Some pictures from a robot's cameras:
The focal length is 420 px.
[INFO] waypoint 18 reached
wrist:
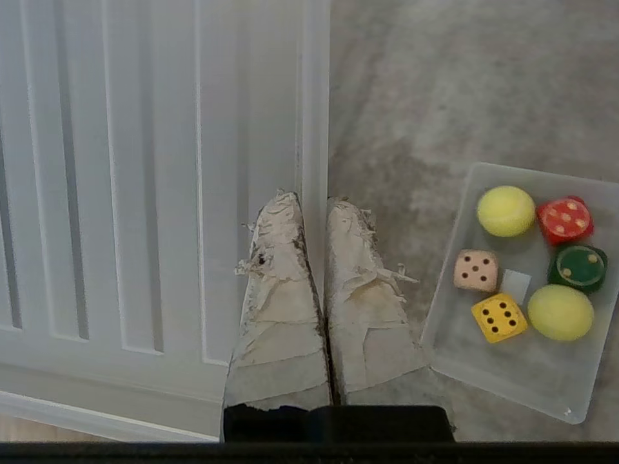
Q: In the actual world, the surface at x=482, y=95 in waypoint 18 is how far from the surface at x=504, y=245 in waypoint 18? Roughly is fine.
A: 238 millimeters
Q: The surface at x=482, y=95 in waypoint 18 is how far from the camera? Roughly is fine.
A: 658 millimeters
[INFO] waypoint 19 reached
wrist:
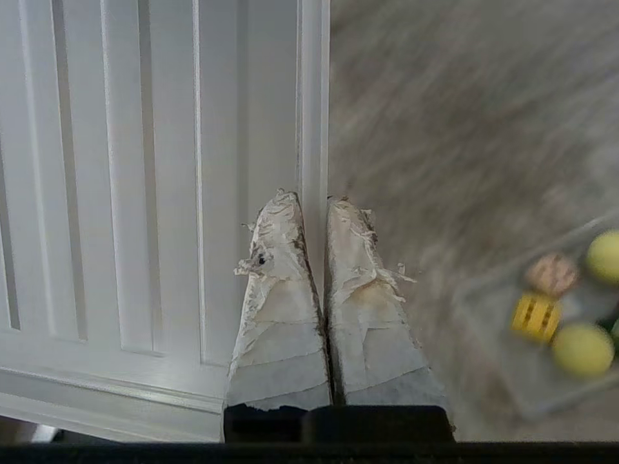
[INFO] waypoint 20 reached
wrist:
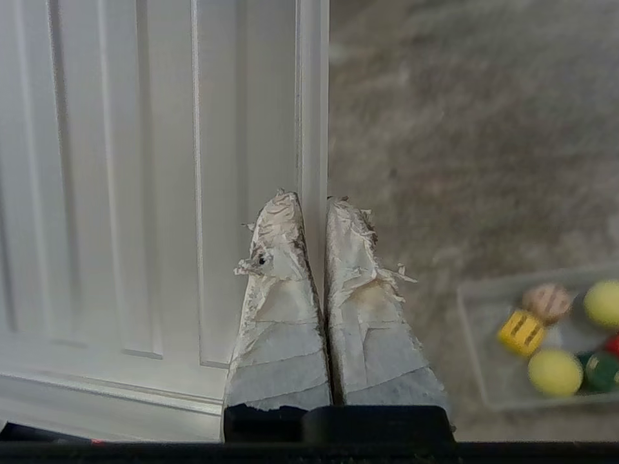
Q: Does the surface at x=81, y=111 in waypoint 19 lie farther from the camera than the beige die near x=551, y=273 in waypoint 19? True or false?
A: false
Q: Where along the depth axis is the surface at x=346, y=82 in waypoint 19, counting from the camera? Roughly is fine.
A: 826 millimeters
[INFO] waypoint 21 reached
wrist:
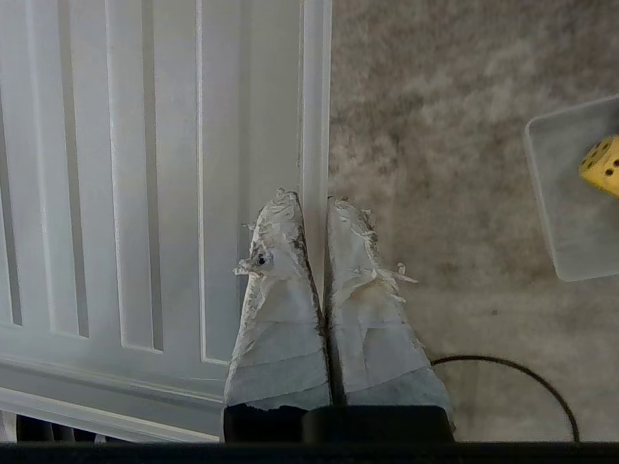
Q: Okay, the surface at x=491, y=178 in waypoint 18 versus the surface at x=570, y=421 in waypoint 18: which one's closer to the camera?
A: the surface at x=570, y=421 in waypoint 18
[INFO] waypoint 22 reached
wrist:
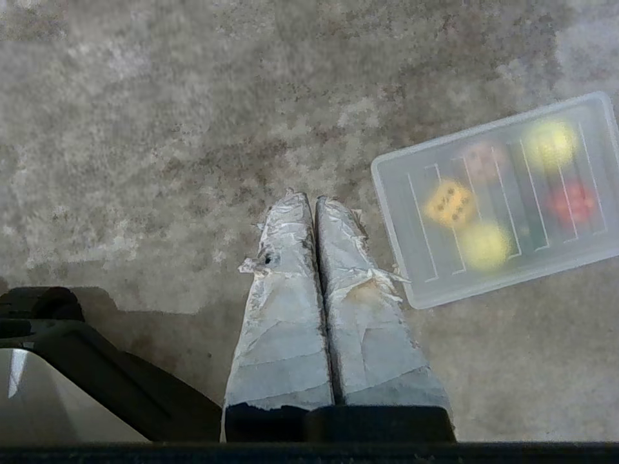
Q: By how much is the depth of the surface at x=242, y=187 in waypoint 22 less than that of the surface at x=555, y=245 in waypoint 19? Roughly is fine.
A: 101 millimeters
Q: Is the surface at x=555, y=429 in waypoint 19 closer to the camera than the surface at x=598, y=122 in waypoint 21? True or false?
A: false
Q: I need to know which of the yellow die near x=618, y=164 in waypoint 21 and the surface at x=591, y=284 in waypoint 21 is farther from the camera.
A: the surface at x=591, y=284 in waypoint 21
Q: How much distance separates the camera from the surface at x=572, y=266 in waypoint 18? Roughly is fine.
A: 525 millimeters
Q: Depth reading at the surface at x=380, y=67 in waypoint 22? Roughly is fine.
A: 553 millimeters
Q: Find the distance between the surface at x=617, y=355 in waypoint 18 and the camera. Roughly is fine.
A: 531 millimeters
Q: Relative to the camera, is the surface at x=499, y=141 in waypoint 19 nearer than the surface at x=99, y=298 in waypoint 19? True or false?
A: false
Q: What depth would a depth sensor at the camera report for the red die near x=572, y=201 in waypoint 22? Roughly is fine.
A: 514 millimeters
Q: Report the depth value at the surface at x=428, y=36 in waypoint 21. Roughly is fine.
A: 519 millimeters
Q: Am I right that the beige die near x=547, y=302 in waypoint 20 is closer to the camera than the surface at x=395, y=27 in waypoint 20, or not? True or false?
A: true
